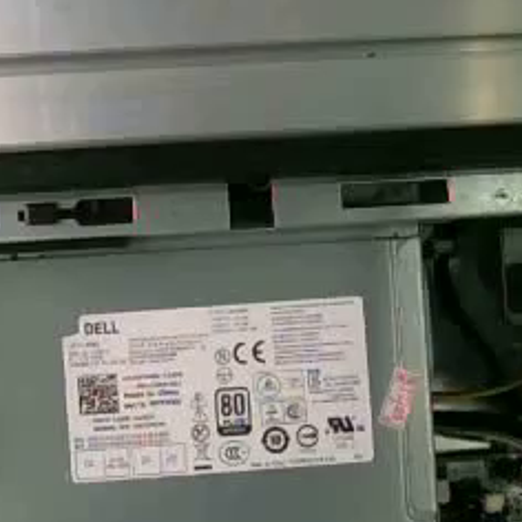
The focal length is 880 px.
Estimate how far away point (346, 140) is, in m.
0.21
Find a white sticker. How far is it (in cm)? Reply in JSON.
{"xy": [217, 388], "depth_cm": 22.4}
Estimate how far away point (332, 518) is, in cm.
22.4
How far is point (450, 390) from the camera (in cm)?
37.1
